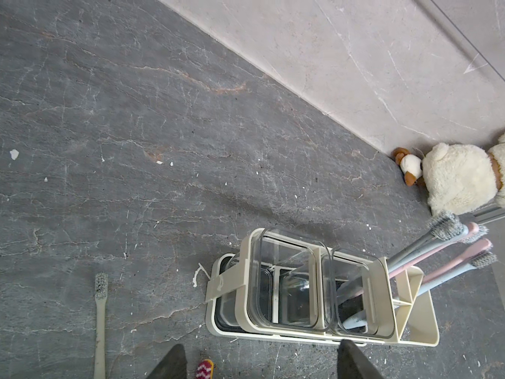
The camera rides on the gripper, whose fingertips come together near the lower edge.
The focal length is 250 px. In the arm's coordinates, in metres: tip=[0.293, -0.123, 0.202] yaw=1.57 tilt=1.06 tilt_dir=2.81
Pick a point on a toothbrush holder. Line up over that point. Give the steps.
Toothbrush holder: pixel (419, 326)
Spot straight below the gripper: (163, 362)
Error right in the image ≈ 0.259 m
Error up in the image ≈ 0.035 m
Image right, in the arm's axes = (cos(yaw), sin(yaw)) = (cos(1.57), sin(1.57)) = (0.001, 1.000)
Image up, in the arm's axes = (-sin(yaw), cos(yaw)) = (-1.000, 0.001)
Move = error right · image right + error up · image up = 0.259 · (0.001, 1.000) + 0.035 · (-1.000, 0.001) = (-0.035, 0.259) m
New position = tip + move = (0.293, -0.123) + (-0.035, 0.259) = (0.258, 0.136) m
Distance to move = √((-0.035)² + 0.259²) = 0.261 m
Lined up before moving (within 0.02 m)? 0.261 ≥ 0.02, so no
